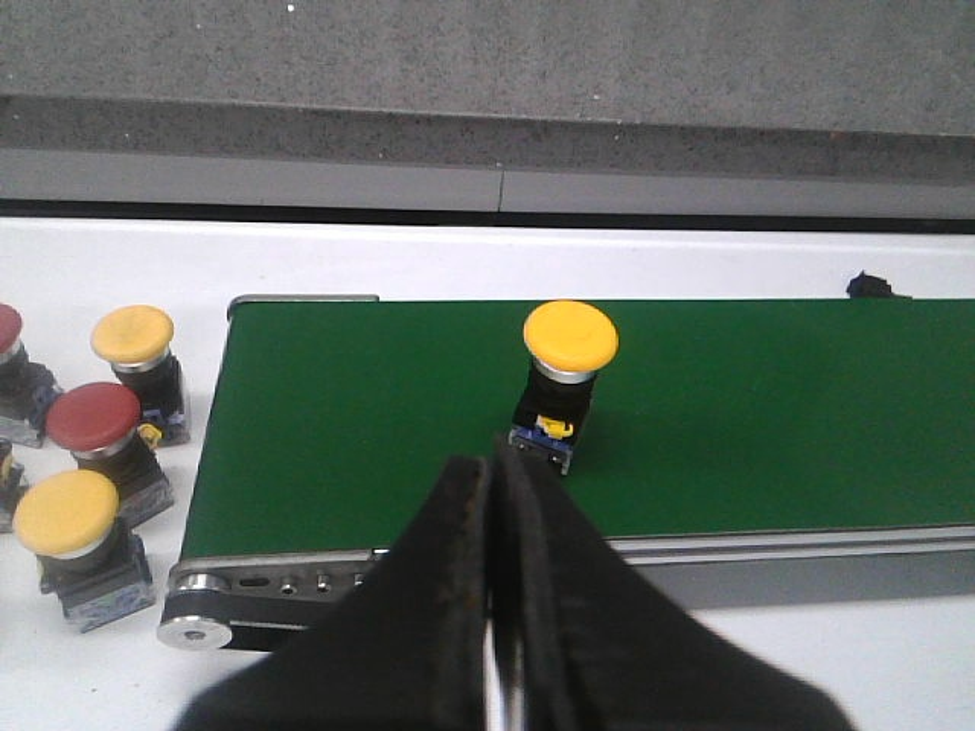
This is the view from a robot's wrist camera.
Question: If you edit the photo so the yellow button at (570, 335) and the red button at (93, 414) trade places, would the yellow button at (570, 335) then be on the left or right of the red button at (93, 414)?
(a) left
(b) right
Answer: a

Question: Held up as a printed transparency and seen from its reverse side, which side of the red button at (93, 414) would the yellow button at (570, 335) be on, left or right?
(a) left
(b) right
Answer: a

